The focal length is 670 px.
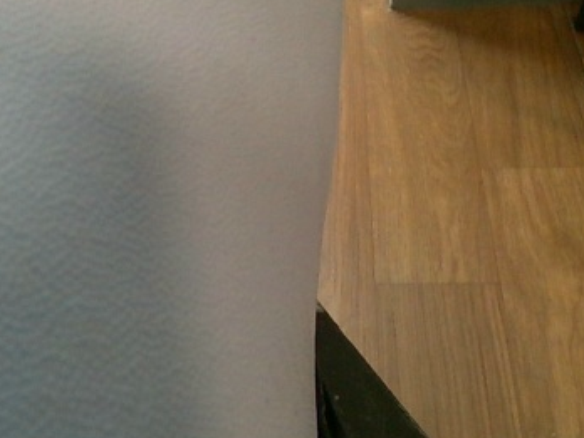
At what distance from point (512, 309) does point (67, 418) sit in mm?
602

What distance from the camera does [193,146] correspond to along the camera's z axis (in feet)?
0.207

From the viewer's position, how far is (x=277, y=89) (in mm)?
71

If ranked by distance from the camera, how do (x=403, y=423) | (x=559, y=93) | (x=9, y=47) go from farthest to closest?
(x=559, y=93) → (x=403, y=423) → (x=9, y=47)

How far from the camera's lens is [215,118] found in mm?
65

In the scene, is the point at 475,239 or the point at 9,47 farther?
the point at 475,239

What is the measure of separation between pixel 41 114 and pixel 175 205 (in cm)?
1.5

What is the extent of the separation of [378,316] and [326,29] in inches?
21.62

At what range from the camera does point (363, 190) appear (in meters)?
0.683

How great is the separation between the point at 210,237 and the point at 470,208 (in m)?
0.633

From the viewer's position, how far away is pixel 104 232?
0.059 meters

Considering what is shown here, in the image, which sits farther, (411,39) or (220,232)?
(411,39)

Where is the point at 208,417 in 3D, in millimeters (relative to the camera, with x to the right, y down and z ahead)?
(-8, 19, 65)

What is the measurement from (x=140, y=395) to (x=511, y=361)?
0.578 metres

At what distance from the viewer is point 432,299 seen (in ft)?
2.043

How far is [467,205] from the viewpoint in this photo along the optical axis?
2.211 feet

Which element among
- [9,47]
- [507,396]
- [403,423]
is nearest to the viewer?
[9,47]

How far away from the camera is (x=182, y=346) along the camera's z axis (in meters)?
0.063

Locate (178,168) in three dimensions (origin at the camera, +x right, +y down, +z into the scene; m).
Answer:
(-0.011, -0.005, 0.062)

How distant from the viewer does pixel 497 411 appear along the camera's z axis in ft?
1.888

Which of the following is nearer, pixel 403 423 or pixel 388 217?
pixel 403 423

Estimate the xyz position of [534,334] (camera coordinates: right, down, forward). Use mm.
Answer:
(204, 97, 608)
